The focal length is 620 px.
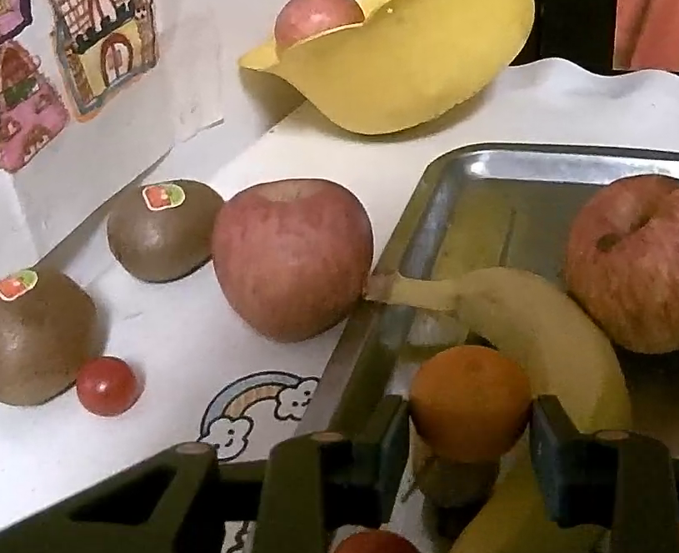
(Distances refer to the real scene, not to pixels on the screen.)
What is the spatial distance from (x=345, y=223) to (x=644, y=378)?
131 mm

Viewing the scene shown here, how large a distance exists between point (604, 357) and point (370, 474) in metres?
0.112

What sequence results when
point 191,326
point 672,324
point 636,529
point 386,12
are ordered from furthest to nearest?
point 386,12 → point 191,326 → point 672,324 → point 636,529

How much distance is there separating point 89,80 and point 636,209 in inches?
10.63

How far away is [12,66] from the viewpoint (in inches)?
9.87

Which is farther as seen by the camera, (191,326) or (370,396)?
(191,326)

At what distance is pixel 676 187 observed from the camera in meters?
0.188

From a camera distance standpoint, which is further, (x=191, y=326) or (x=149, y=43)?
(x=149, y=43)

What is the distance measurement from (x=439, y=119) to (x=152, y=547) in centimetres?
40.4

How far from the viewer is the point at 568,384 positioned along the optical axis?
18.0cm

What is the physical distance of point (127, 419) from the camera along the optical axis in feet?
0.784

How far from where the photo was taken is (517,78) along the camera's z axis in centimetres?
48.1

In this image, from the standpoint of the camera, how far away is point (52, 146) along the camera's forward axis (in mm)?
282

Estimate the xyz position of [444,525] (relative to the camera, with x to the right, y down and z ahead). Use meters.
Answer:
(0.030, 0.078, 0.180)

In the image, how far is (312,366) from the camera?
0.249 meters

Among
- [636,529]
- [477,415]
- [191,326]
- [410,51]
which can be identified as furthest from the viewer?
[410,51]

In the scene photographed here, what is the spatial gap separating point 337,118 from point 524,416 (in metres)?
0.304

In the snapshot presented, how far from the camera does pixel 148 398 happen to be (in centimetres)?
24.8

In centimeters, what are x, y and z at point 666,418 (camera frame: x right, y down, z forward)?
(11.4, 5.2, 19.5)

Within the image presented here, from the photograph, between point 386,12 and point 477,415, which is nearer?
point 477,415

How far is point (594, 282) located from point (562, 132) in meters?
0.233

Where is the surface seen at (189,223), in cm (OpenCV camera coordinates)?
(-7.5, -2.5, 30.0)

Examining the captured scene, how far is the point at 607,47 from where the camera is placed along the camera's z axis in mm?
705
